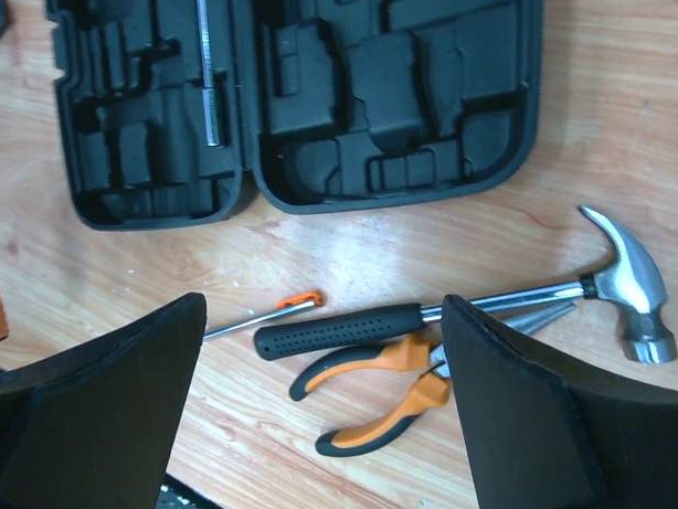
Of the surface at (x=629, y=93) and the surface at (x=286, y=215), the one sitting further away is the surface at (x=286, y=215).
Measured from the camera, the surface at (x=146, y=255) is 31.5 centimeters away.
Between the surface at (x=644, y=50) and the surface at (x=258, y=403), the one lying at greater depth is the surface at (x=258, y=403).
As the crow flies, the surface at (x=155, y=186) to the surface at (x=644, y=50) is 28.1 centimeters.
